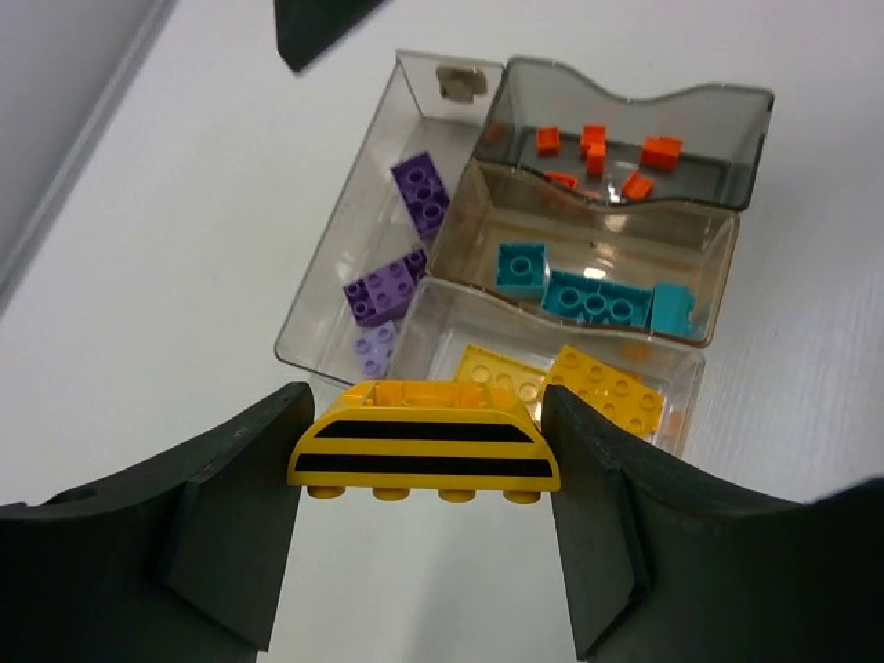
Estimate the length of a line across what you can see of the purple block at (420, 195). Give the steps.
Actual span: about 3.1 cm
Edge pixels: (404, 203), (444, 186)
Apparent span = sqrt((444 - 404)^2 + (203 - 186)^2) = 43 px
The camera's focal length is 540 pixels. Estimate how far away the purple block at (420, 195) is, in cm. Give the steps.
Distance from the camera = focal length * actual span / apparent span = 540 * 3.1 / 43 = 38.9 cm
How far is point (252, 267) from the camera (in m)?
0.419
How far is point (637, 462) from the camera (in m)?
0.090
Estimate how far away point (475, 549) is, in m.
0.328
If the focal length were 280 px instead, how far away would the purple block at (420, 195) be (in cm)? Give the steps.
Distance from the camera = focal length * actual span / apparent span = 280 * 3.1 / 43 = 20.2 cm
